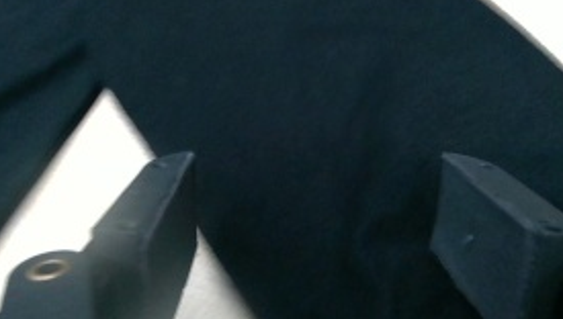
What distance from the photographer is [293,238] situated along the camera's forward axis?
0.335 ft

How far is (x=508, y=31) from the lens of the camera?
13.0cm

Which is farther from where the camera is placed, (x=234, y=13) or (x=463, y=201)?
(x=234, y=13)

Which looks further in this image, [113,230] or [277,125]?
[277,125]

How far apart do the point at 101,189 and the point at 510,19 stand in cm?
13.4

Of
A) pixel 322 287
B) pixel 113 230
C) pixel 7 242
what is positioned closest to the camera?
pixel 113 230

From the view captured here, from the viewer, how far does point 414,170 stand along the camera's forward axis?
0.356ft

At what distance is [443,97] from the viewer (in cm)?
12.3

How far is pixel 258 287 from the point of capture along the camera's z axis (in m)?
0.098

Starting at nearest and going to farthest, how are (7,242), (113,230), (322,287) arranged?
(113,230) < (322,287) < (7,242)

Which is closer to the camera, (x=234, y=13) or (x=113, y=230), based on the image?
(x=113, y=230)

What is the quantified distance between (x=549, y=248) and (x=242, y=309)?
0.062 metres

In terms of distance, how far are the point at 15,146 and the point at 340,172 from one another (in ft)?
0.353

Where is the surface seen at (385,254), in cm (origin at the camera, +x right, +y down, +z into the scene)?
(2.3, 2.1, 9.7)

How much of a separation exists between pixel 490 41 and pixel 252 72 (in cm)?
7.3

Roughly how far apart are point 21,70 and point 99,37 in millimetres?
30

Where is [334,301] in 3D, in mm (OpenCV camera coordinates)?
(11, 30, 94)

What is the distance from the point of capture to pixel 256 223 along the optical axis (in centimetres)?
10.7

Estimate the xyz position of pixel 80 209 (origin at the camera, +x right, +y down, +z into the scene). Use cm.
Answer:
(-5.9, 1.5, 13.1)

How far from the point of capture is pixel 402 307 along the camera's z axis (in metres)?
0.090

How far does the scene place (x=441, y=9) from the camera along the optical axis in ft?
0.471

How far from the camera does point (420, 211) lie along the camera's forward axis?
10.2 centimetres

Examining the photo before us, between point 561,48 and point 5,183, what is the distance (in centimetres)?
17.2
